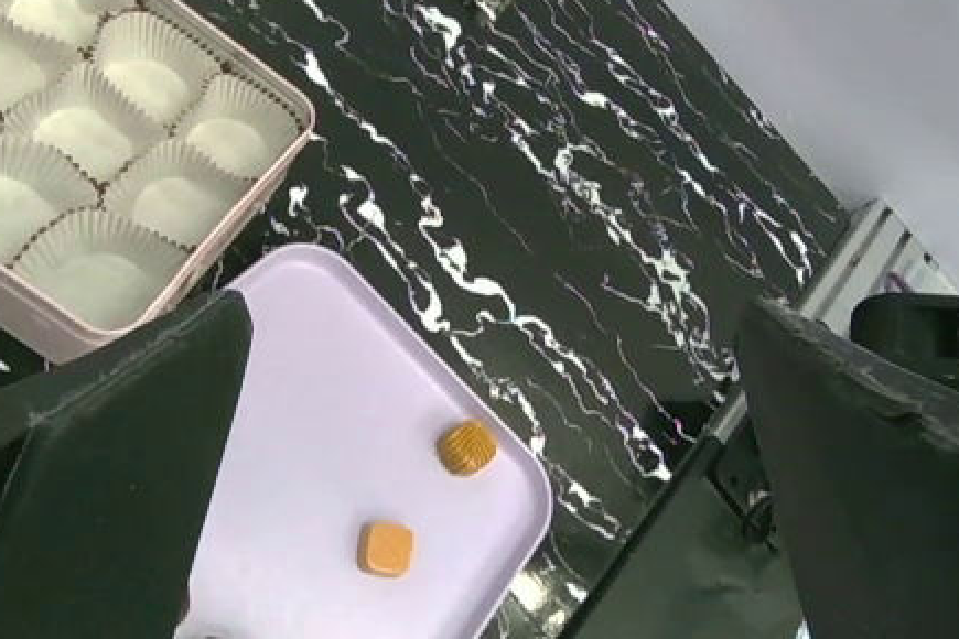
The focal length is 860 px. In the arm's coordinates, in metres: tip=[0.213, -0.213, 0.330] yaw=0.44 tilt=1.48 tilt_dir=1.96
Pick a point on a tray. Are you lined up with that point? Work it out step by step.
Tray: pixel (40, 93)
Where the gripper would land if it went straight down: (152, 604)
Gap right in the picture ≈ -0.114 m
Gap up in the picture ≈ 0.227 m
Picture right, in the arm's axes = (cos(yaw), sin(yaw)) = (cos(0.44), sin(0.44)) = (0.905, 0.426)
Picture up, in the arm's axes = (-sin(yaw), cos(yaw)) = (-0.426, 0.905)
Move = gap right × picture right + gap up × picture up = -0.114 × (0.905, 0.426) + 0.227 × (-0.426, 0.905) = (-0.200, 0.157) m
Target = tip + move = (0.213, -0.213) + (-0.200, 0.157) = (0.013, -0.056) m
Length of the move = √((-0.200)² + 0.157²) = 0.254 m
Lined up (within 0.02 m)? 0.254 ≥ 0.02, so no
